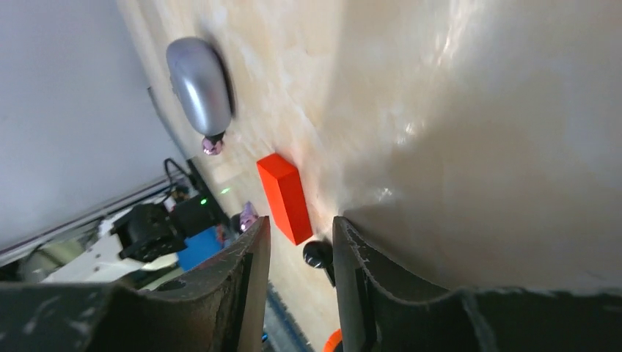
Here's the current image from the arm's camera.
Does the camera see the spot at x=319, y=221 at a greater distance than the spot at x=53, y=83? (yes/no)
No
Work out how far the red block at x=284, y=196 is from the camera's viewpoint. (in centimetres)
The camera is 17.0 cm from the red block at x=284, y=196.
the grey oval pod at x=198, y=83 vs the spot at x=159, y=209, which is further away
The spot at x=159, y=209, by depth.
Tell me the distance from the viewpoint to the spot at x=147, y=142. (in centimetres)
It's 77.1 cm away.
Give the depth of the spot at x=42, y=90 relative to the camera. (in centimetres)
56.1 cm, roughly.
